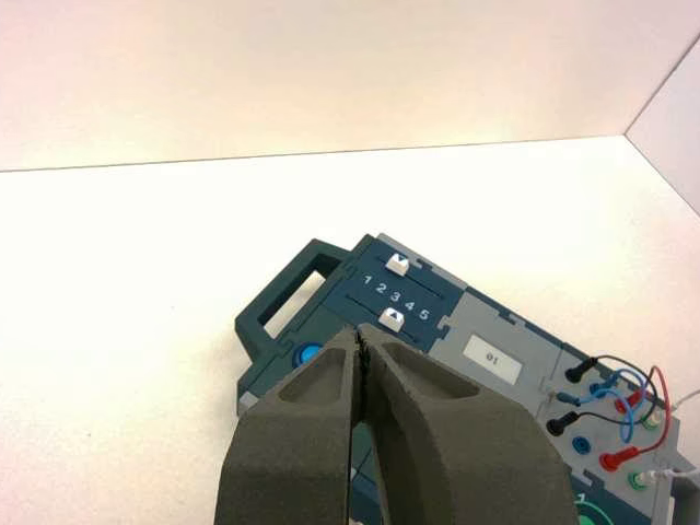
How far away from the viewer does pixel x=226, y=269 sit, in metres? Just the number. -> 0.507
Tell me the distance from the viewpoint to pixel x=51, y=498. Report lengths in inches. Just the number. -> 13.5
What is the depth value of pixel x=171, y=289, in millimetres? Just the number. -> 478
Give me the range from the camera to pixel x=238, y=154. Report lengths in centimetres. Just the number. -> 61.9
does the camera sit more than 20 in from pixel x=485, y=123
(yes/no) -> yes
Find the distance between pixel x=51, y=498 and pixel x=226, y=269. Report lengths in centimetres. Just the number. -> 25.4
